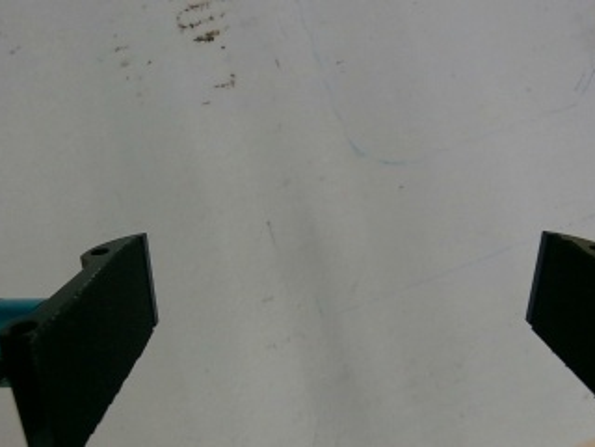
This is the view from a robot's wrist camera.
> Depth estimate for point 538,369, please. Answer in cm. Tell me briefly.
From where the picture was taken, point 538,369 is about 24.7cm away.
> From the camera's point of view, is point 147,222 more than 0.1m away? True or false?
true
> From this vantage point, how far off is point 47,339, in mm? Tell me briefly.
From the viewpoint of this photo, point 47,339 is 60mm away.
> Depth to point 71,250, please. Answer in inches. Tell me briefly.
The depth of point 71,250 is 9.4in.
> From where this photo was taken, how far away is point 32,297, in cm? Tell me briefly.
The z-distance from the camera to point 32,297 is 23.6cm.
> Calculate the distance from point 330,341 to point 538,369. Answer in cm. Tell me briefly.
The vector from point 330,341 to point 538,369 has a length of 13.0cm.
